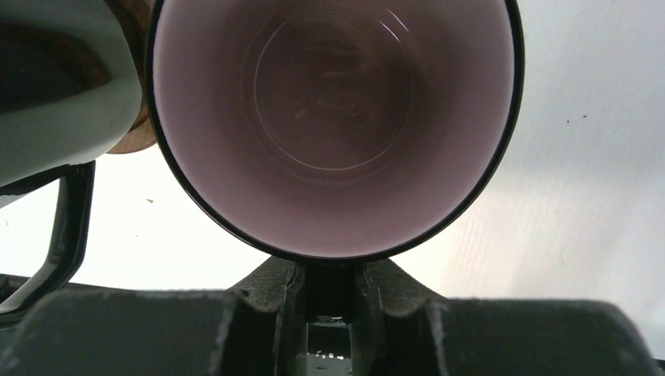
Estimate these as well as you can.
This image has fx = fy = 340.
Is the gap between the camera and the spot at pixel column 128, row 96 smaller than 200 mm? Reply YES or NO. Answer: YES
How far apart are the spot at pixel column 565, row 285 and the spot at pixel column 352, row 110 in real space, point to point? Tell me briefly. Answer: Around 172 mm, point to point.
In terms of distance from the camera, does the spot at pixel column 130, row 243 exceed the spot at pixel column 352, row 110? Reply YES or NO. Answer: YES
